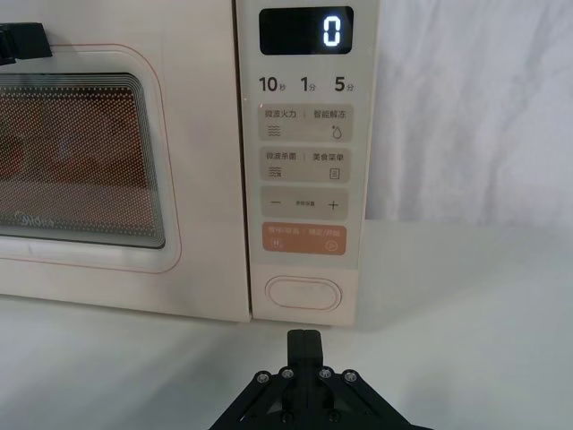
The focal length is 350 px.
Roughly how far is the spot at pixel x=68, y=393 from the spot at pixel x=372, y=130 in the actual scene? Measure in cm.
46.4

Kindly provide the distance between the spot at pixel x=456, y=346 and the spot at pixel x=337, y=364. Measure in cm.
9.7

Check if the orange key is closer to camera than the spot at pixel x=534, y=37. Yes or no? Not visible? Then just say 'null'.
Yes

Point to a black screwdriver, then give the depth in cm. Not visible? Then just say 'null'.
null

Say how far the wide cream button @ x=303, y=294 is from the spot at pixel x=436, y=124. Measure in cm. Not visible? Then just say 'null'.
36.5

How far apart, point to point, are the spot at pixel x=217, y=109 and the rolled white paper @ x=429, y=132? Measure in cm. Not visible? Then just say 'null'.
null

